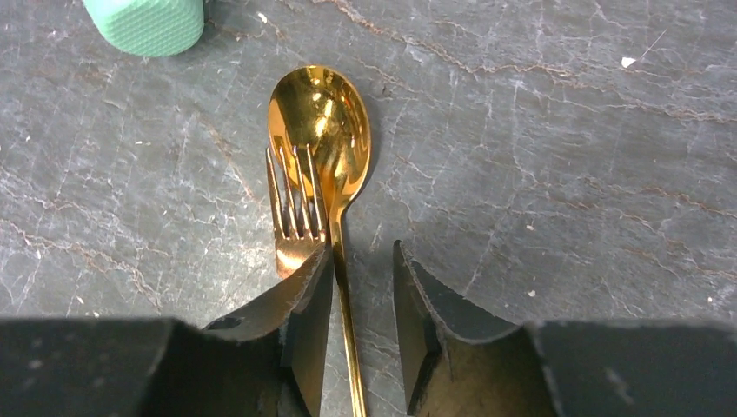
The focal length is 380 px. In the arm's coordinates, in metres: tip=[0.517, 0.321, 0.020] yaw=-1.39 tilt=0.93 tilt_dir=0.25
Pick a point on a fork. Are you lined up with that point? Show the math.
Fork: at (300, 230)
Spot straight below the gripper: (364, 251)
Gap right in the picture ~ -0.027 m
Gap up in the picture ~ 0.009 m
Picture right, in the arm's axes = (cos(yaw), sin(yaw)) = (cos(-1.39), sin(-1.39)) = (0.180, -0.984)
Picture up, in the arm's axes = (-sin(yaw), cos(yaw)) = (0.984, 0.180)
Move = gap right * picture right + gap up * picture up = -0.027 * (0.180, -0.984) + 0.009 * (0.984, 0.180) = (0.004, 0.028) m
New position = tip + move = (0.517, 0.321) + (0.004, 0.028) = (0.521, 0.349) m
Distance to move = sqrt(0.004**2 + 0.028**2) = 0.028 m
Lined up (within 0.02 m)? 0.028 >= 0.02, so no
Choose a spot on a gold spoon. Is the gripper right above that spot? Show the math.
Gold spoon: at (318, 117)
Spot straight below the gripper: (364, 251)
Gap right in the picture ~ -0.018 m
Gap up in the picture ~ 0.054 m
Picture right, in the arm's axes = (cos(yaw), sin(yaw)) = (cos(-1.39), sin(-1.39)) = (0.180, -0.984)
Picture up, in the arm's axes = (-sin(yaw), cos(yaw)) = (0.984, 0.180)
Move = gap right * picture right + gap up * picture up = -0.018 * (0.180, -0.984) + 0.054 * (0.984, 0.180) = (0.050, 0.027) m
New position = tip + move = (0.517, 0.321) + (0.050, 0.027) = (0.567, 0.348) m
Distance to move = sqrt(0.050**2 + 0.027**2) = 0.057 m
Lined up (within 0.02 m)? 0.057 >= 0.02, so no
